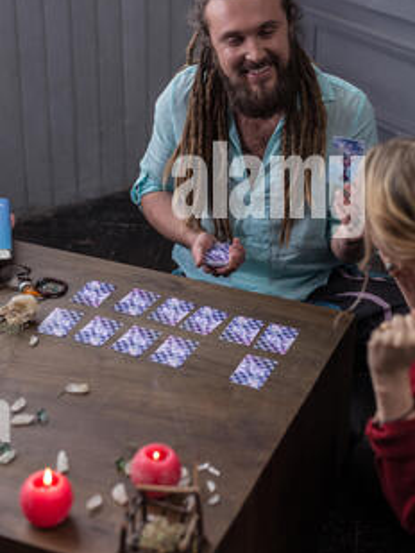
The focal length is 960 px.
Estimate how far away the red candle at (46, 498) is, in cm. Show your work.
Edges: (46, 468), (46, 529)
True size ≈ 9.0 cm
Size in pixels = 529 - 468 = 61 px
Depth = focal length × true size / size in pixels = 960 × 9.0 / 61 = 141.6 cm
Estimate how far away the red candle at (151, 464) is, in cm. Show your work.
Edges: (128, 465), (181, 465)
True size ≈ 8.0 cm
Size in pixels = 181 - 128 = 53 px
Depth = focal length × true size / size in pixels = 960 × 8.0 / 53 = 144.9 cm
